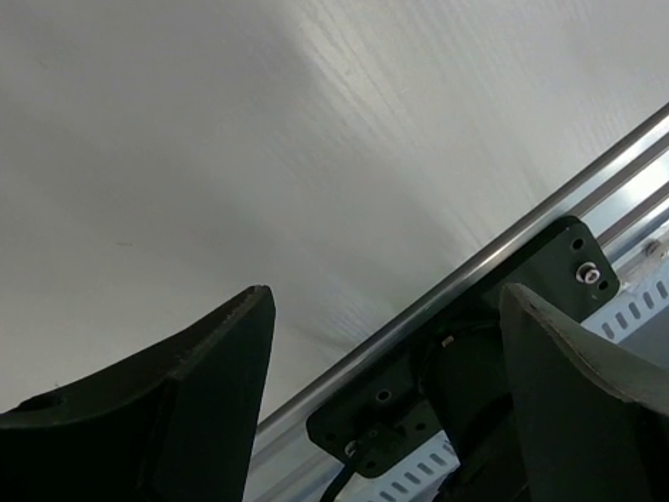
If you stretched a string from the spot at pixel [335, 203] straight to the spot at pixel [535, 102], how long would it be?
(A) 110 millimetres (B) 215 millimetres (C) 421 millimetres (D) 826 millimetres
A
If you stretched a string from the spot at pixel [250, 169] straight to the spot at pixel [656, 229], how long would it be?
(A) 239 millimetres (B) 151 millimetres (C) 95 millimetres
A
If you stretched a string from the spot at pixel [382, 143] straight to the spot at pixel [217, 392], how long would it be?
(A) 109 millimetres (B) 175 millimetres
B
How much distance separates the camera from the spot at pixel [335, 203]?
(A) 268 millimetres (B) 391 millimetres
A
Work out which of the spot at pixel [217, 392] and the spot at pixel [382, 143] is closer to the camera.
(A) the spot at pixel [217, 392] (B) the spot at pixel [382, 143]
A
